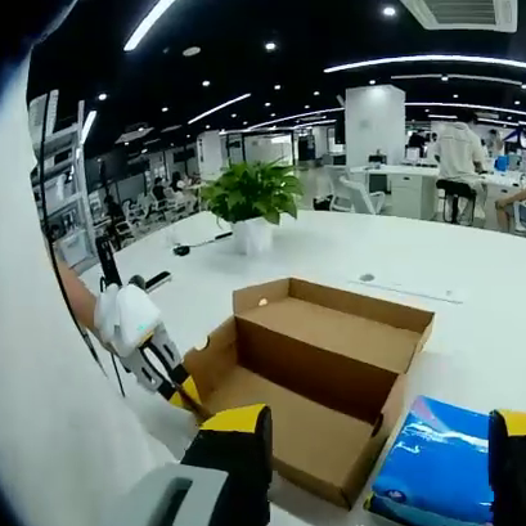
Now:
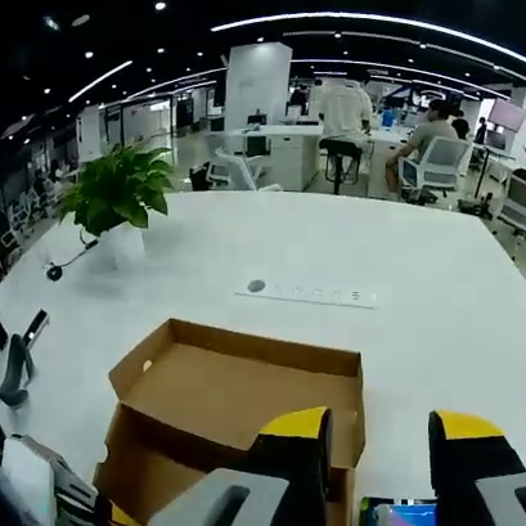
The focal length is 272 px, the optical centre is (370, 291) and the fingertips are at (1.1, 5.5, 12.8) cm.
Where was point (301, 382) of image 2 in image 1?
[380, 330]
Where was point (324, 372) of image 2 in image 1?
[401, 327]
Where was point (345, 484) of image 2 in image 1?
[395, 383]
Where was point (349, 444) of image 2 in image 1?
[404, 363]
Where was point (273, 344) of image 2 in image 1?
[365, 299]
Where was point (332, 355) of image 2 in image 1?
[410, 312]
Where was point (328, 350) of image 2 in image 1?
[407, 307]
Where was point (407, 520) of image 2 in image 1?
[429, 406]
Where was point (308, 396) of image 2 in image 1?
[383, 338]
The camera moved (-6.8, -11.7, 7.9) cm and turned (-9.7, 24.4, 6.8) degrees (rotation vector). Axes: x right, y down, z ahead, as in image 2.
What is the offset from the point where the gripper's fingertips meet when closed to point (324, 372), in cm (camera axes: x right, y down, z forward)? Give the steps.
Match in image 1: (401, 327)
Lens distortion: small
Corrected for the turn = (401, 327) rotated by (9.7, -24.4, -6.8) degrees = (284, 284)
Shift in y = 284 − 372 = -88 px
Pixels from centre = 284 − 291 = -7 px
Depth = (focal length × move down − pixels from centre × move ahead) ÷ shift = (272 × (-11.7) − (-7) × 7.9) ÷ (-88) = (-3182.4 − (-55.3)) ÷ (-88) = -3127.1 ÷ (-88) = 35.5 cm
Right of the camera ≈ -6.3 cm
Down from the camera ≈ 11.1 cm
Offset = (right, down, depth) − fingertips = (-6.3, 11.1, 35.5) − (1.1, 5.5, 12.8) = (-7.4, 5.6, 22.7) cm
Between the fingers? no
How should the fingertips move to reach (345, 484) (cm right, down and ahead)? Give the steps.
Match in image 1: (395, 383)
Lens distortion: too large to triangulate
Depth ≈ 21.5 cm
Right of the camera ≈ -2.5 cm
Down from the camera ≈ 18.8 cm
Offset = (right, down, depth) − fingertips = (-2.5, 18.8, 21.5) − (1.1, 5.5, 12.8) = (-3.6, 13.3, 8.7) cm
Between the fingers? no
